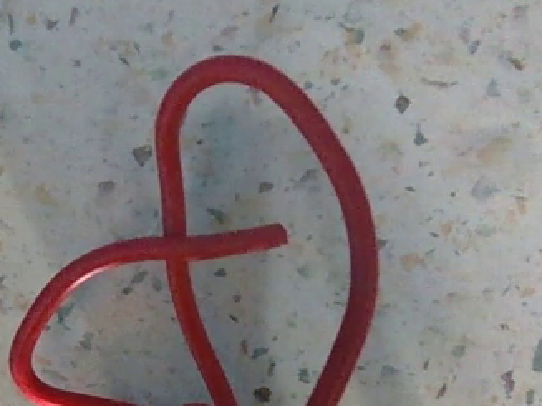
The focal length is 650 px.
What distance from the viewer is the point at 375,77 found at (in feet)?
0.303

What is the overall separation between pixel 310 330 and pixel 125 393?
28 millimetres

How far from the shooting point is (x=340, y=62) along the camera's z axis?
92 millimetres

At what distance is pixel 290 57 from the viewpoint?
0.300 ft

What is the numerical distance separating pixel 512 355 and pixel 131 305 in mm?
56

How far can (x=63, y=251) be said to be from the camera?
9.0 centimetres

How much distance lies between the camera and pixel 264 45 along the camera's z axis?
0.299 feet

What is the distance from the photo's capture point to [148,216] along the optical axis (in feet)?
0.297

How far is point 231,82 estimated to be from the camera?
0.287ft

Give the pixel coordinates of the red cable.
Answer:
[360,267]

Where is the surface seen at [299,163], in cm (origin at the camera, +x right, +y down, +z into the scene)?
(0.4, -0.5, 9.2)

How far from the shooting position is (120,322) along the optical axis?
0.090 m

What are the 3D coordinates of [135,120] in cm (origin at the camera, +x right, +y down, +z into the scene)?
(-1.9, -1.1, 9.0)

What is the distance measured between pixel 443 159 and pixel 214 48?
0.035 m
